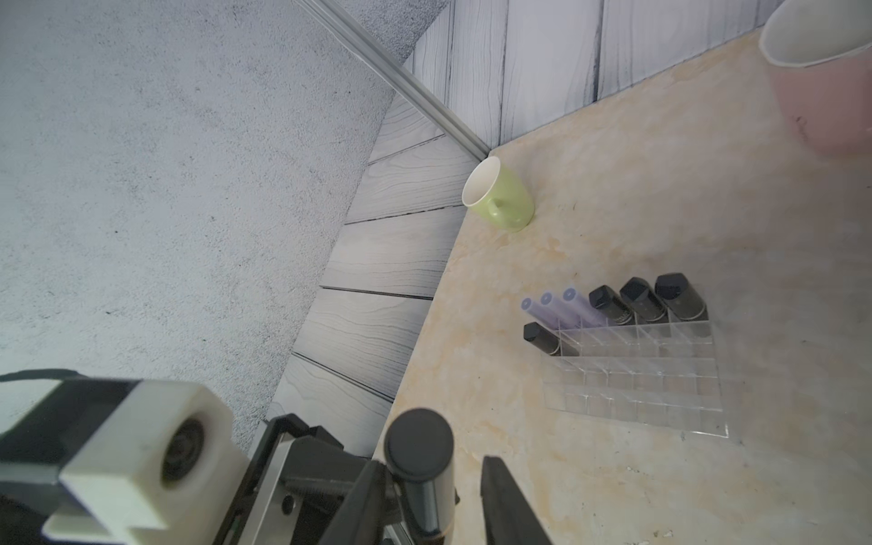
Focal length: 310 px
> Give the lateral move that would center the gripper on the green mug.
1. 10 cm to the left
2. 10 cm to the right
2.
